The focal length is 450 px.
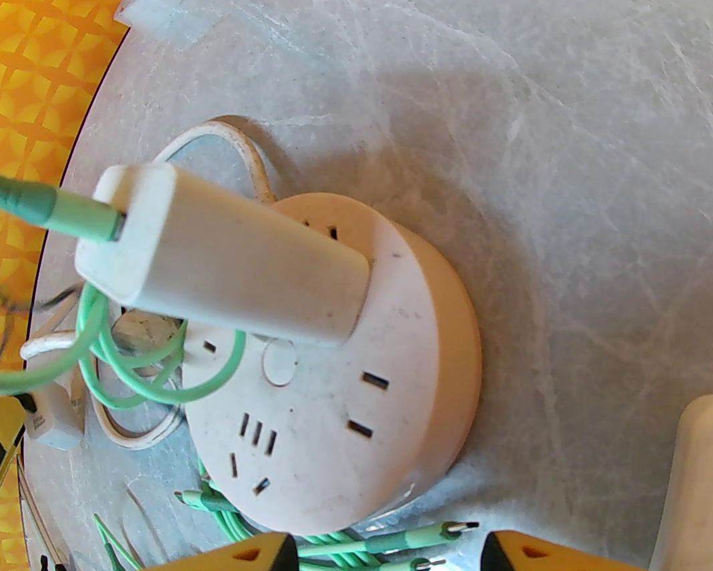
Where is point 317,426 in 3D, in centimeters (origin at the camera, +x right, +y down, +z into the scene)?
(-1.1, 3.7, 11.5)

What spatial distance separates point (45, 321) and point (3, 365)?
14.9cm

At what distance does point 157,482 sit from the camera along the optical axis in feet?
0.683

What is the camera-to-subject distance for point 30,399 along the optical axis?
0.242 metres

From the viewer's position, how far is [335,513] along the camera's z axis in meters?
0.107

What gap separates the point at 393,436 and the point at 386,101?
0.408ft

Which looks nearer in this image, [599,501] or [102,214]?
[102,214]

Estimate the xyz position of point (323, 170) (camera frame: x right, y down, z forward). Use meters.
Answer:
(-0.013, -0.046, 0.176)

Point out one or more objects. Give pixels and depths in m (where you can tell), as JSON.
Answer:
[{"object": "green cable", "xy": [15, 201]}, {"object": "white charger", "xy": [233, 256], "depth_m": 0.082}, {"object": "round socket", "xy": [347, 430], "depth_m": 0.110}]

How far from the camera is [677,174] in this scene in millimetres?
100

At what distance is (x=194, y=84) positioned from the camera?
0.262 metres

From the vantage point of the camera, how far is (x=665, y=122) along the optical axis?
10.4 centimetres

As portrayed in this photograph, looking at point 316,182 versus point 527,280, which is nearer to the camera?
point 527,280

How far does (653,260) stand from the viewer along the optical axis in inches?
4.02

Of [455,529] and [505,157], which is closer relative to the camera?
[455,529]

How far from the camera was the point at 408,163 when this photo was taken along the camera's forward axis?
0.503 feet

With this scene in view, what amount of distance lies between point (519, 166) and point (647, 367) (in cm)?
7.2

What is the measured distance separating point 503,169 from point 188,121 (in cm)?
20.6
